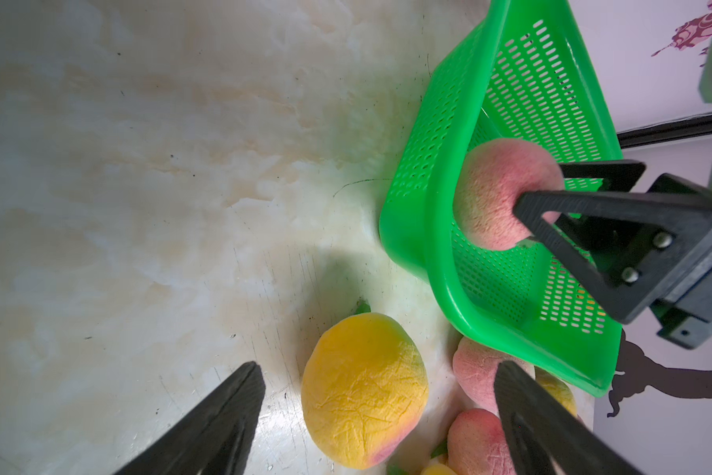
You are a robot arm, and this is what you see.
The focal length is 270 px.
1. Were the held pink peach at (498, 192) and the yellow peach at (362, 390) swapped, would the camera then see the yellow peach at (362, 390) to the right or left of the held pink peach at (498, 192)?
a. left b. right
b
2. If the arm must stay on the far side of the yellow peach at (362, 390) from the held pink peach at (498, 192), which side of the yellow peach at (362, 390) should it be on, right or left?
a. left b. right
a
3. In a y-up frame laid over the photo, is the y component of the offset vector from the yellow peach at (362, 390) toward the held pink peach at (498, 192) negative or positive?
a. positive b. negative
a
